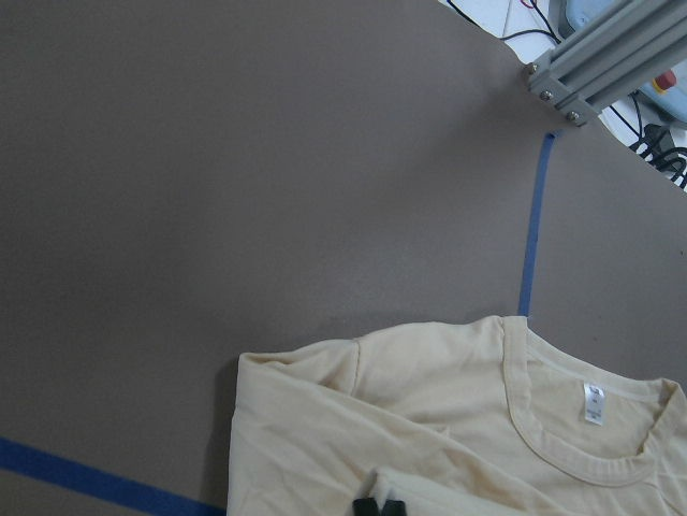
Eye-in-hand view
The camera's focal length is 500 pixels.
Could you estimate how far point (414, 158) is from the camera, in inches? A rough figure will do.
14 in
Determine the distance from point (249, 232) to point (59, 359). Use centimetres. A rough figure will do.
11 cm
